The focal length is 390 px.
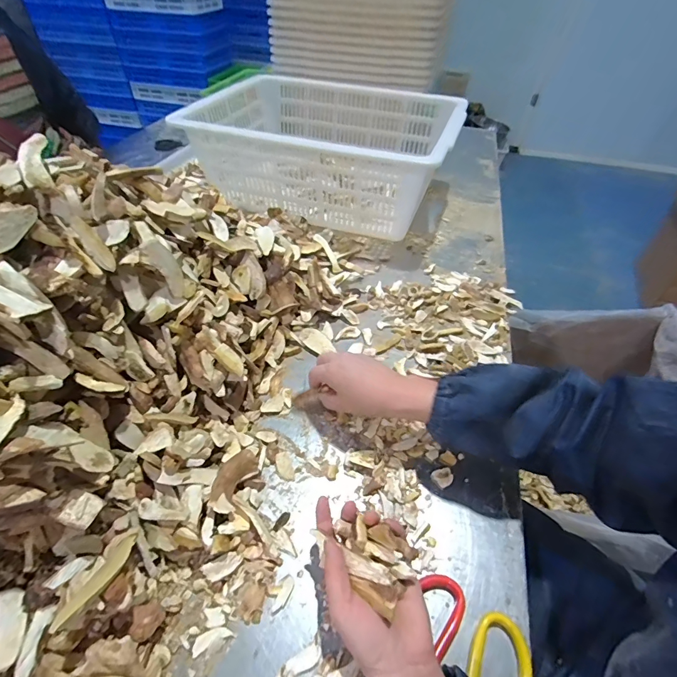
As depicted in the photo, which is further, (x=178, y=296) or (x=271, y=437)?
(x=271, y=437)

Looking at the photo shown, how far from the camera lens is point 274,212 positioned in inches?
32.17

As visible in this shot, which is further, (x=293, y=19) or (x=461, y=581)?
(x=293, y=19)

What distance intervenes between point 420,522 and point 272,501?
161 millimetres

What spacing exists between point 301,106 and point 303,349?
0.780 metres

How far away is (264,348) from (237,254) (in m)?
0.136

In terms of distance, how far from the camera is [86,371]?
361mm

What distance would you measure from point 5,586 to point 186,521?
0.137 meters

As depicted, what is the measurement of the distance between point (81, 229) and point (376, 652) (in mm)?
428

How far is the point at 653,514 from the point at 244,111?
1.103 meters

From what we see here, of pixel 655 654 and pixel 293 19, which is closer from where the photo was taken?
pixel 655 654

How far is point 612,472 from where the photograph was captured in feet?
1.052

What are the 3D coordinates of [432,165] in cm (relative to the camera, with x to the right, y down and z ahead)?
(15.5, -28.6, 64.4)

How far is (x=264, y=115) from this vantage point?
1.034m

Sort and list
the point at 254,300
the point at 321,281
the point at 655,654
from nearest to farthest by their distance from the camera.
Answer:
the point at 655,654, the point at 254,300, the point at 321,281

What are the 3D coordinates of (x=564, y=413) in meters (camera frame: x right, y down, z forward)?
(0.214, 0.071, 0.370)

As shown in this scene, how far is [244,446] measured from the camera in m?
0.460

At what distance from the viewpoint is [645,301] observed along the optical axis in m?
1.719

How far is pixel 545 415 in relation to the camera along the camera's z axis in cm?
37.8

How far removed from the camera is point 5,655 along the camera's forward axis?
0.270m

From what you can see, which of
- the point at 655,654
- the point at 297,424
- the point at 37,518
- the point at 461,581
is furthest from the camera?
the point at 297,424

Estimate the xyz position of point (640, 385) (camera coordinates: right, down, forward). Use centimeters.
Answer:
(25.6, 4.0, 33.1)

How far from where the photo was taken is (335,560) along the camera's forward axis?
1.085 ft
